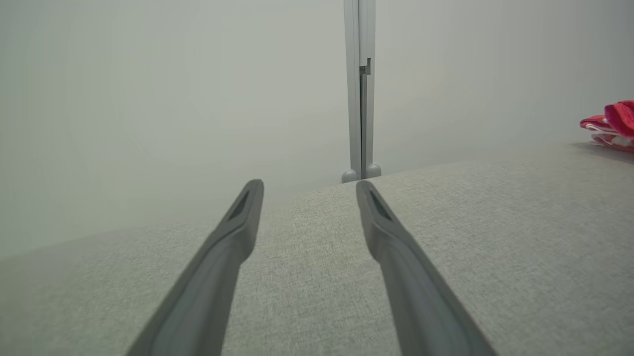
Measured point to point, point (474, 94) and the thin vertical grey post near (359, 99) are 326 millimetres apart.
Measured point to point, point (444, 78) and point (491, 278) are 565 millimetres apart.
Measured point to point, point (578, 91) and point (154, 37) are 1127 millimetres apart.
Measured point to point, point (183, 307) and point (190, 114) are 530 millimetres apart.
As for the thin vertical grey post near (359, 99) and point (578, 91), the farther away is point (578, 91).
